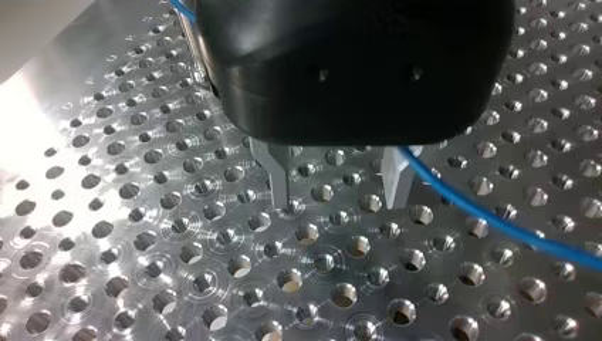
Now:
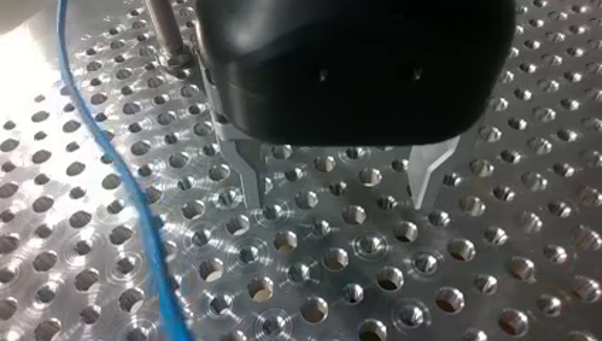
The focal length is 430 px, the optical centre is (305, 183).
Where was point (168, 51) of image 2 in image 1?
[203, 67]
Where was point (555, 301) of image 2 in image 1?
out of view
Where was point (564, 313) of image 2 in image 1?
out of view
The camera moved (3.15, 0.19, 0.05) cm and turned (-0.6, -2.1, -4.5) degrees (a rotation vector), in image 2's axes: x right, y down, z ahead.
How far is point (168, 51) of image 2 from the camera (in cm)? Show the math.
Match in image 1: (203, 67)
Lens distortion: small
Corrected for the turn = (203, 67) rotated by (0.6, 2.1, 4.5) degrees = (229, 56)
Shift in x = 229 - 168 = 61 px
Pixels from centre = 229 - 305 = -76 px
Depth = (focal length * move right - pixels from centre * move ahead) / shift = (430 * 3.15 - (-76) * 0.05) / 61 = (1354.5 - (-3.8)) / 61 = 1358.3 / 61 = 22.3 cm
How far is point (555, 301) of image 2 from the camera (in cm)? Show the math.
Match in image 1: out of view, so can't triangulate
Estimated depth ≈ 14.2 cm
